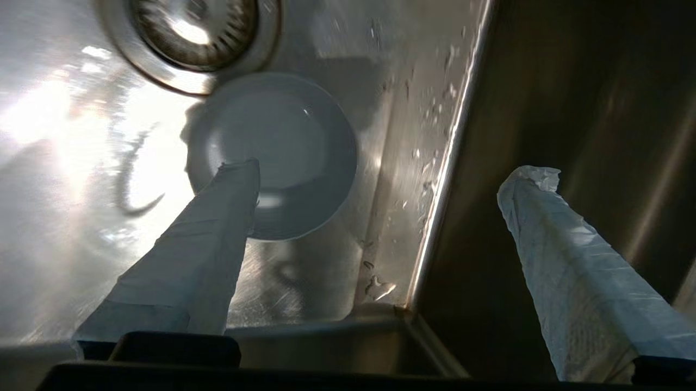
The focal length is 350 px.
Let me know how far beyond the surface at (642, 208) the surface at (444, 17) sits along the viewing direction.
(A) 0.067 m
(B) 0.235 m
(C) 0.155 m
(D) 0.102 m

D

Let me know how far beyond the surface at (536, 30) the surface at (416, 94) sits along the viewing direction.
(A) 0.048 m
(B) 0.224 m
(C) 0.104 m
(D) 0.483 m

A

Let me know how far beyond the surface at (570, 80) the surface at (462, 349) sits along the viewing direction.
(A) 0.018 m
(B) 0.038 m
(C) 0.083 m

C

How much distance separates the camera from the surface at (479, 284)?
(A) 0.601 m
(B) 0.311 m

B

